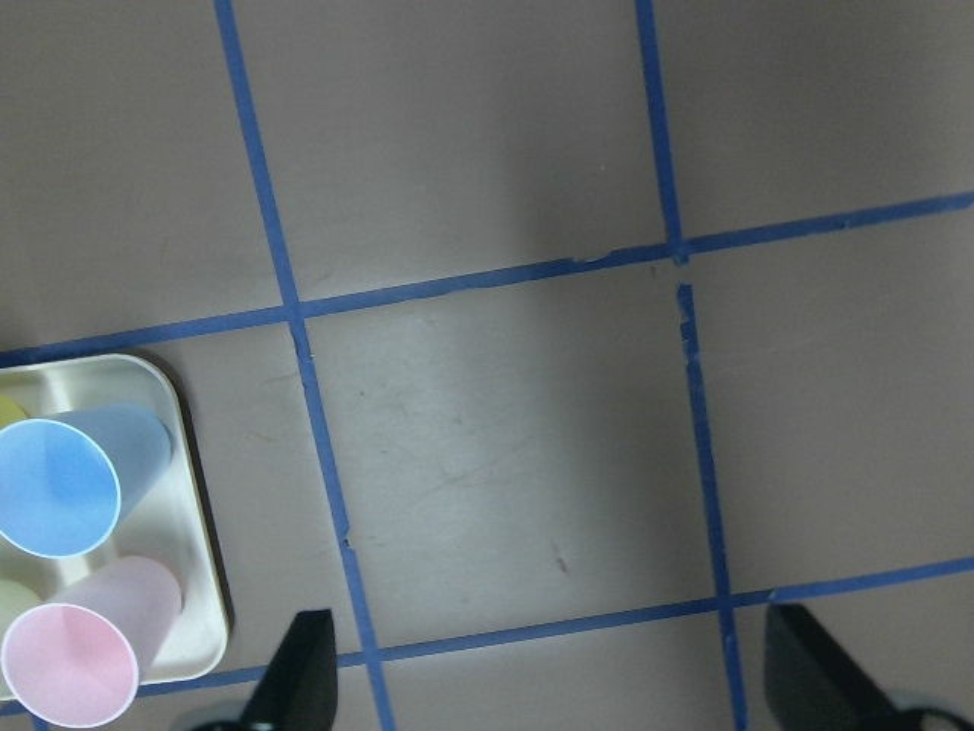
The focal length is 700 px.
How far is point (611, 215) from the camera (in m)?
0.414
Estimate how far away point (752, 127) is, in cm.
40.5
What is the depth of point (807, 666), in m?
0.125
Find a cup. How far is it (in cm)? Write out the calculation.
Location: (76, 468)
Endpoints: (73, 412), (95, 547)
Size in pixels = sqrt((95 - 73)^2 + (547 - 412)^2) = 137 px
Physical size: about 7.1 cm
Distance from the camera = focal length * physical size / size in pixels = 700 * 7.1 / 137 = 36.3 cm
